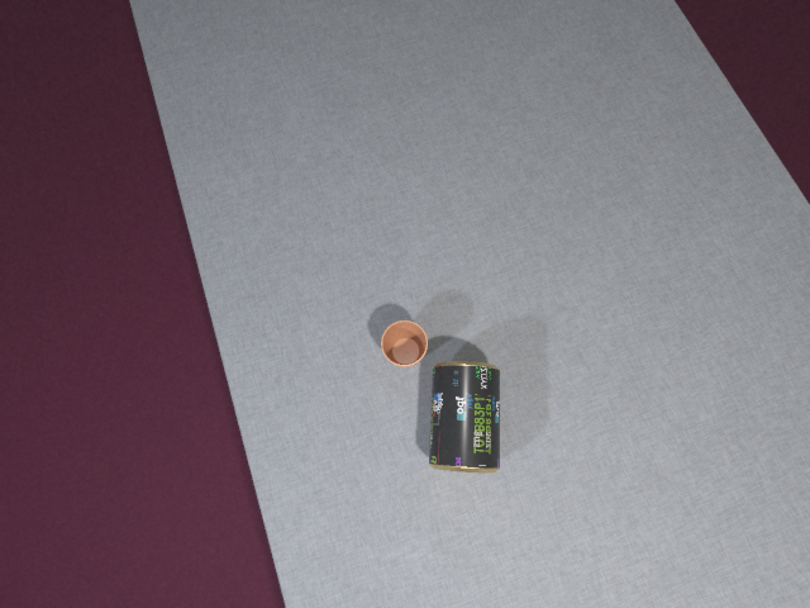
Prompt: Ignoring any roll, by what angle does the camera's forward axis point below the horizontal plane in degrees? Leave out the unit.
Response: 74

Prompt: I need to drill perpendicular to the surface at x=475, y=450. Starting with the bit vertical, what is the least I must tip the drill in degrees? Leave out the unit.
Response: 13

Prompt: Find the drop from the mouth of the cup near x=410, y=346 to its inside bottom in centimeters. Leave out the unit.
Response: 4.9

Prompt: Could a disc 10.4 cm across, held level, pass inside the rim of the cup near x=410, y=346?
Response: No.

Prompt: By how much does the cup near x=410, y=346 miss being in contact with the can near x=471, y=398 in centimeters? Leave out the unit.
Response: 1.5

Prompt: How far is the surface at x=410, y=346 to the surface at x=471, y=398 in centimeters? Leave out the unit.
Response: 11.6

